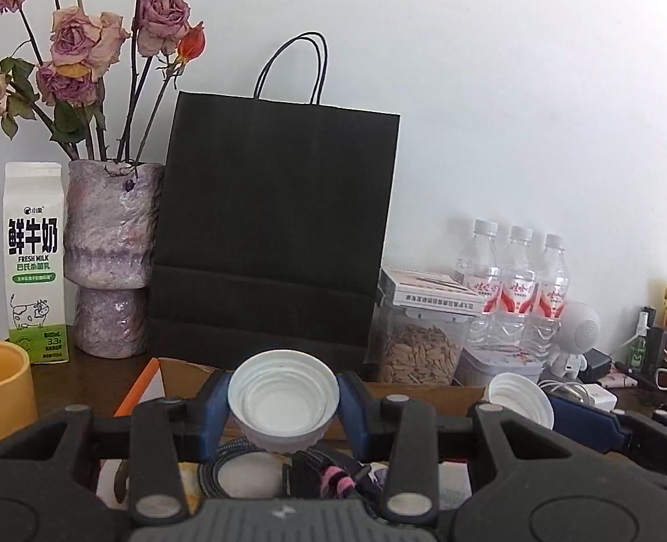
Need depth of pixel (333, 406) from the camera. In cm, please.
13.1 centimetres.
Between pixel (330, 461) and pixel (592, 108), which is further from where the shot was taken?
Pixel (592, 108).
Estimate the distance from the camera to pixel (182, 158). In cm, please.
43.8 centimetres.
